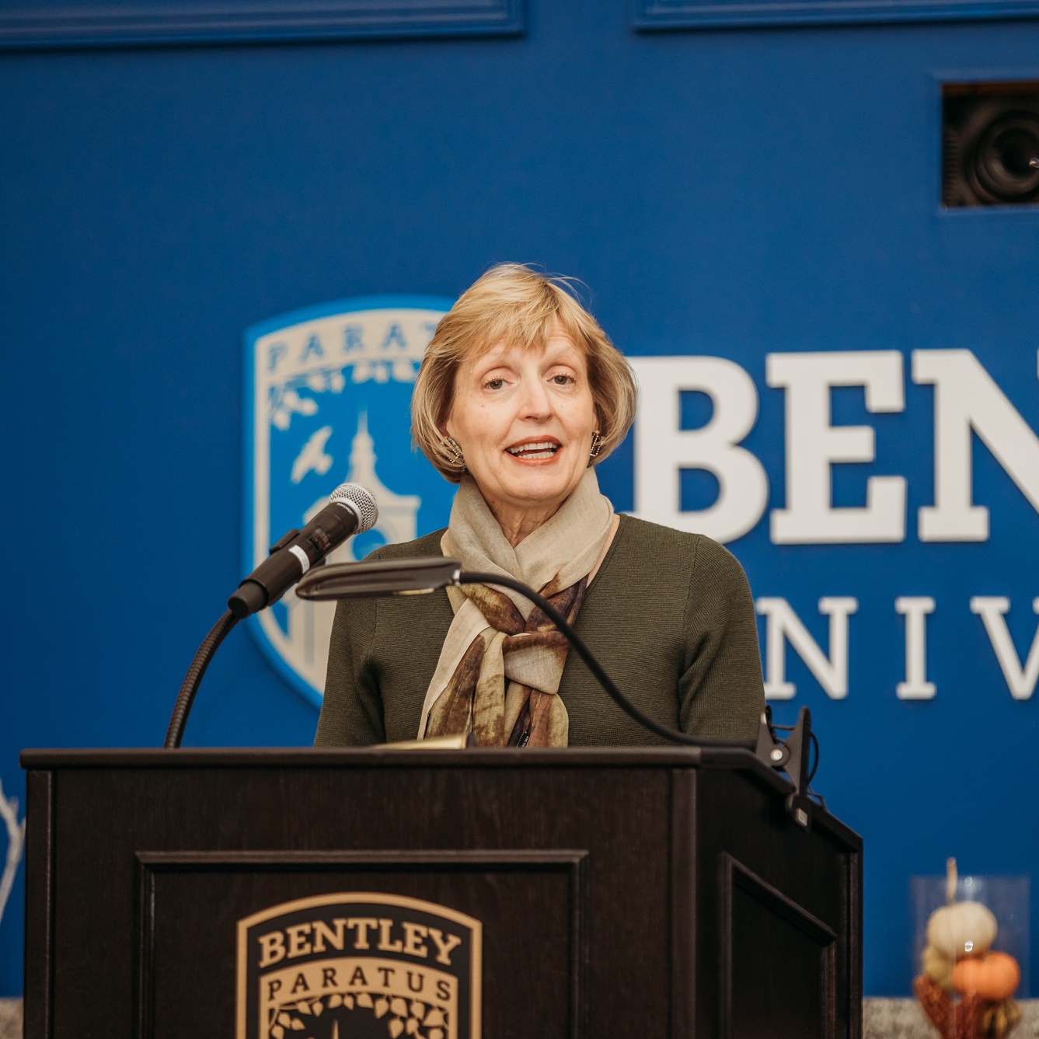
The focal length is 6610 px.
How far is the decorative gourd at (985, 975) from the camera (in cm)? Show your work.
Opposite edges: (952, 975), (1019, 975)
True size across the view ~ 6.8 cm
Size in pixels = 1019 - 952 = 67 px
Distance from the camera = focal length * true size / size in pixels = 6610 * 6.8 / 67 = 670.9 cm
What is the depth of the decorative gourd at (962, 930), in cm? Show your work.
Opposite edges: (926, 930), (997, 930)
True size across the view ~ 7.1 cm
Size in pixels = 997 - 926 = 71 px
Distance from the camera = focal length * true size / size in pixels = 6610 * 7.1 / 71 = 661.0 cm
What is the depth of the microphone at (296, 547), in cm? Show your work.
Opposite edges: (228, 606), (372, 494)
True size across the view ~ 15.9 cm
Size in pixels = sqrt((372 - 228)**2 + (606 - 494)**2) = 182 px
Distance from the camera = focal length * true size / size in pixels = 6610 * 15.9 / 182 = 577.5 cm
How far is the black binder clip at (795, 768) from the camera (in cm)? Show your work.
Opposite edges: (805, 706), (801, 827)
True size across the view ~ 10.4 cm
Size in pixels = sqrt((805 - 801)**2 + (827 - 706)**2) = 121 px
Distance from the camera = focal length * true size / size in pixels = 6610 * 10.4 / 121 = 568.1 cm
